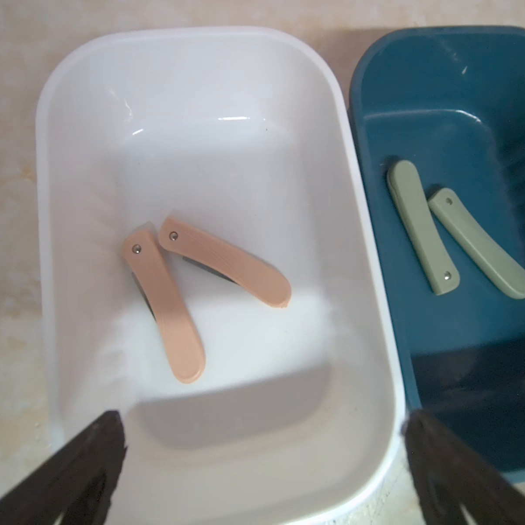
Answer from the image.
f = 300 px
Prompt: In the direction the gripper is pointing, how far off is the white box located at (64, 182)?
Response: About 0.099m.

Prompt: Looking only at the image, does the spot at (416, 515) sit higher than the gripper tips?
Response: No.

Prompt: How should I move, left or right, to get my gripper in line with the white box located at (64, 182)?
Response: Left for the white box located at (64, 182).

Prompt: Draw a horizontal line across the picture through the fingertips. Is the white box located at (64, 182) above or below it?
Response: The white box located at (64, 182) appears above the fingertips in the picture.

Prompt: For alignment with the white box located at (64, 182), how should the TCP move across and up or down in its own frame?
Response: Move 0.107m to the left and 0.051m up.

